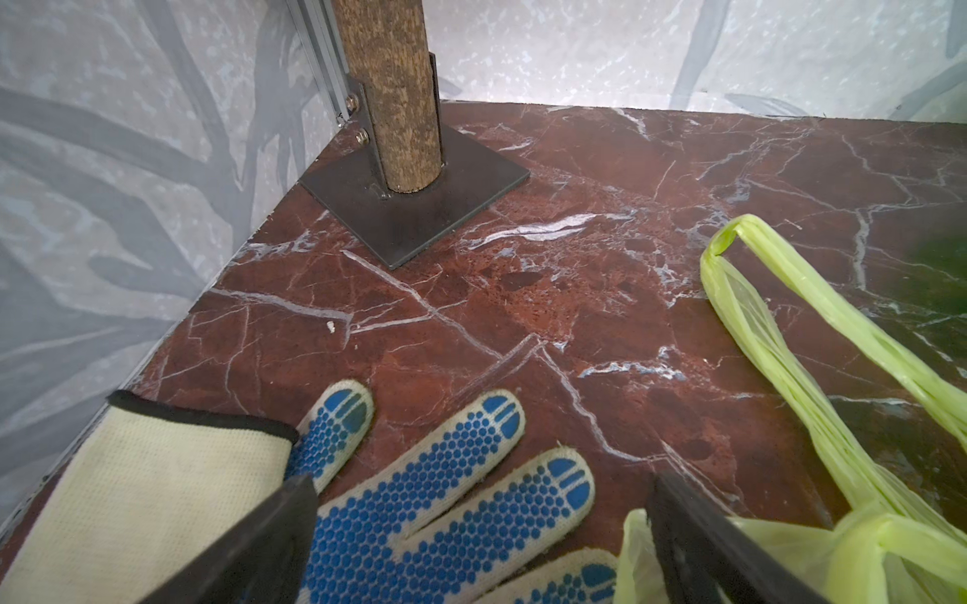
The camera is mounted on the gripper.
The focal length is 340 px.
three-part gripper move to the blue-dotted glove located at x=391, y=552 (centimeters; use signs: + is right and up and forward) = (-4, -6, +2)
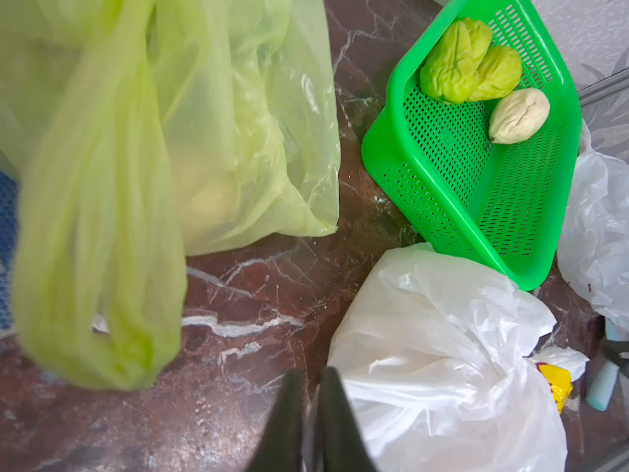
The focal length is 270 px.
three-part gripper move to the yellow-green bag located at x=149, y=101 (centimeters; positive means right and up and forward) = (-5, +8, +2)
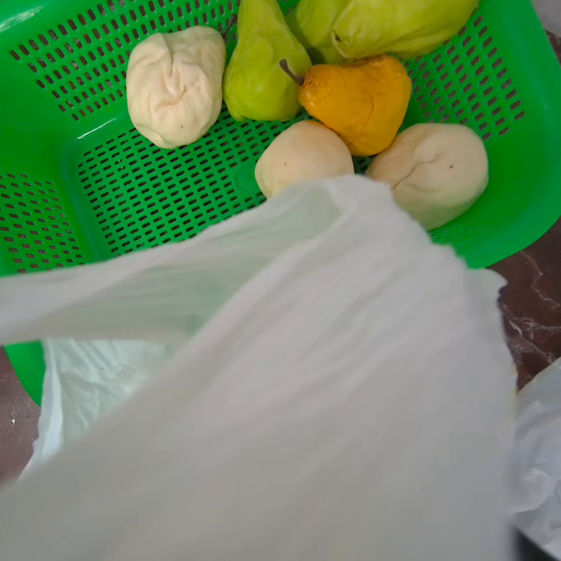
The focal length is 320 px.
three-part gripper move to the green basket located at x=61, y=191 (centimeters; count right and up and forward as positive) = (-16, +3, +22)
